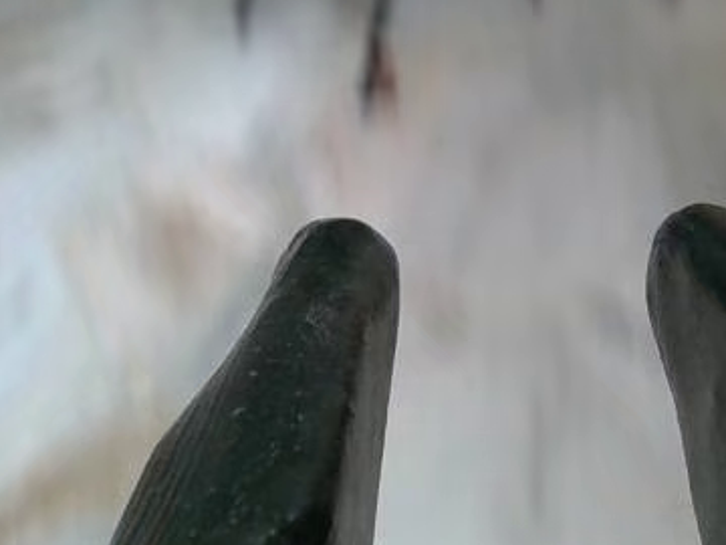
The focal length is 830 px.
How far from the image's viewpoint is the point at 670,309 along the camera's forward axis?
9.5cm

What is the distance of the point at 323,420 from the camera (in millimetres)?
64

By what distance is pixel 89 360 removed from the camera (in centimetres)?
116.8

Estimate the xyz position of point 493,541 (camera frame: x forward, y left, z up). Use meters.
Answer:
(0.900, -0.142, -0.290)

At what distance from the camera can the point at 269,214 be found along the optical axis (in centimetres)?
127.6

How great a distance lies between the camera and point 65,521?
3.378ft

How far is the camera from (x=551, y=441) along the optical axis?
3.082ft

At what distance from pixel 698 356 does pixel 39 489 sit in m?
1.09

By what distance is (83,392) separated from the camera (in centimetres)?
113.5

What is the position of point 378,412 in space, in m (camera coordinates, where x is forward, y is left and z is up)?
(0.081, -0.002, -0.013)

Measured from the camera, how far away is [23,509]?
105.4cm

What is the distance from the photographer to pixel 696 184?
1.10 metres

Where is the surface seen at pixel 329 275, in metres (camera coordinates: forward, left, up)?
(0.082, 0.003, 0.000)
